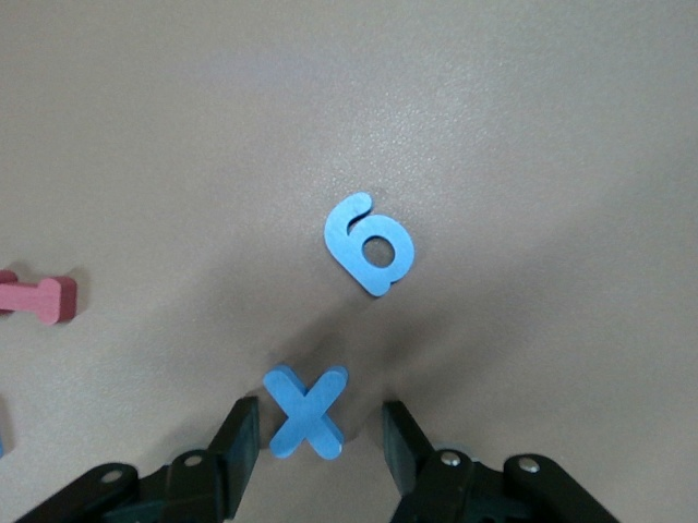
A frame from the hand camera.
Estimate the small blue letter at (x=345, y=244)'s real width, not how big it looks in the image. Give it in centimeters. 2.3 centimeters
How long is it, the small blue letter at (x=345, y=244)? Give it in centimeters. 3.2 centimeters
